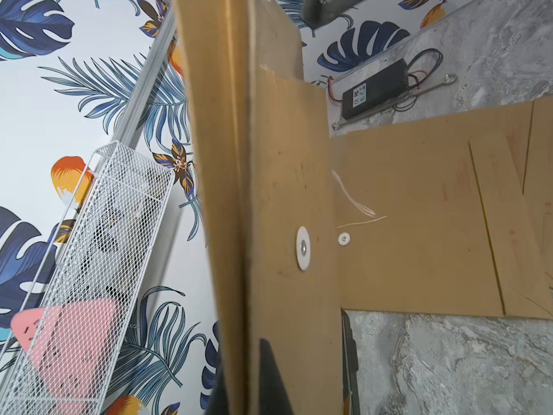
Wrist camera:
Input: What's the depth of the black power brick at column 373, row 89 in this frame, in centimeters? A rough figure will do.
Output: That's 61 centimeters.
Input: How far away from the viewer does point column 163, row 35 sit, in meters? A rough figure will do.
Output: Estimated at 0.60 meters.
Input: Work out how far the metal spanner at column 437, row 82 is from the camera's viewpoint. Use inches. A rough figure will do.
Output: Its depth is about 21 inches.
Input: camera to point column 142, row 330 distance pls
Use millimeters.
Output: Point column 142, row 330 sits about 513 millimeters away.
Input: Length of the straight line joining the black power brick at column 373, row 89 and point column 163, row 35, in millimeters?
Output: The distance is about 478 millimeters.
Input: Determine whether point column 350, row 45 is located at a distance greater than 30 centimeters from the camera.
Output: yes
